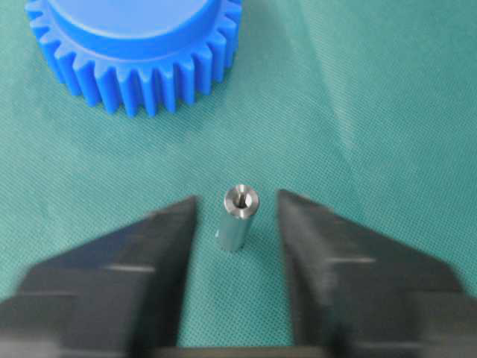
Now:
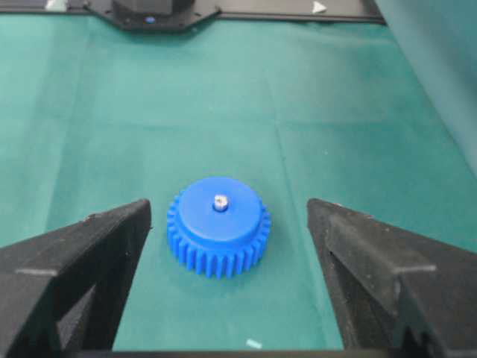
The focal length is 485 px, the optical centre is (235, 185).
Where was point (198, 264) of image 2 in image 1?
[104, 91]
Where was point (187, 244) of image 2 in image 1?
[72, 53]
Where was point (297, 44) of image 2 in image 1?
out of view
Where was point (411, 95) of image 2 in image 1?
out of view
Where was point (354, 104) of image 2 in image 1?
out of view
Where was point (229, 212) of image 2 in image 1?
out of view
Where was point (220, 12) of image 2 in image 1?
out of view
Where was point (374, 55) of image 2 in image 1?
out of view
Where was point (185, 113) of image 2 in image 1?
out of view
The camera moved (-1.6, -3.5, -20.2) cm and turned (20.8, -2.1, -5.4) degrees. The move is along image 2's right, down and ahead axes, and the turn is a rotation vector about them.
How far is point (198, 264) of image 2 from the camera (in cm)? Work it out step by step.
Same point in image 1: (104, 91)
Lens distortion: small
With the camera's turn undone = (104, 91) rotated by (-20.8, 2.1, 5.4) degrees = (125, 258)
Shift in x = 125 - 198 = -73 px
Pixels from centre = 125 - 235 = -110 px
Depth = (focal length · move right - pixels from centre · move ahead) / shift = (485 · (-1.6) - (-110) · (-20.2)) / (-73) = (-776 - 2222) / (-73) = -2998 / (-73) = 41.1 cm
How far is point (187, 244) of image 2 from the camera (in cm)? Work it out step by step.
Same point in image 1: (72, 53)
Lens distortion: small
With the camera's turn undone = (72, 53) rotated by (-20.8, 2.1, 5.4) degrees = (101, 219)
Shift in x = 101 - 187 = -86 px
Pixels from centre = 101 - 235 = -134 px
Depth = (focal length · move right - pixels from centre · move ahead) / shift = (485 · (-1.6) - (-134) · (-20.2)) / (-86) = (-776 - 2706.8) / (-86) = -3482.8 / (-86) = 40.5 cm
